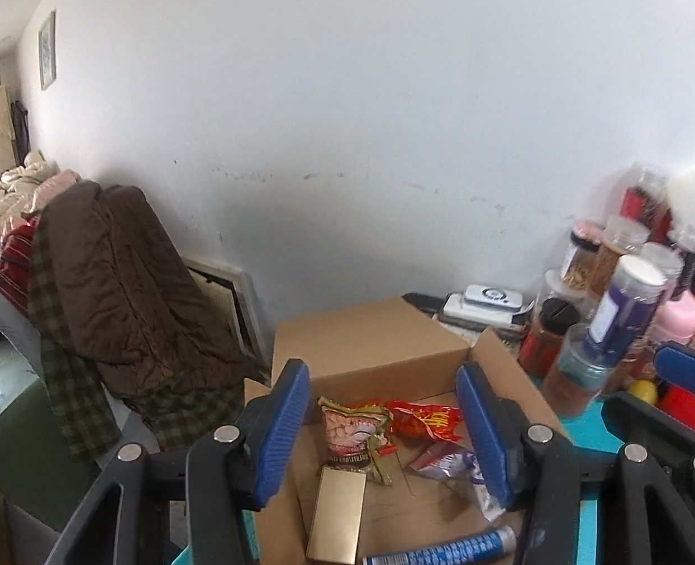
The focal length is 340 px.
Prompt: The gold flat box located at <338, 514> is how far from the camera? Use cm. Leave out the unit.
Response: 26.7

Prompt: Is the red snack packet located at <426, 419> or the brown coat located at <119, 291> the nearer one?
Response: red snack packet

Prompt: The blue-white tube located at <437, 554> closer than the open cardboard box located at <381, 347>?
Response: yes

Prompt: What is the depth value of the purple-silver wrapper located at <454, 464>? Use cm. Leave out the unit.
Response: 30.1

Prompt: How far does the camera sit from the peanut packet located at <355, 431>? Use cm. Leave out the unit.
Response: 32.0

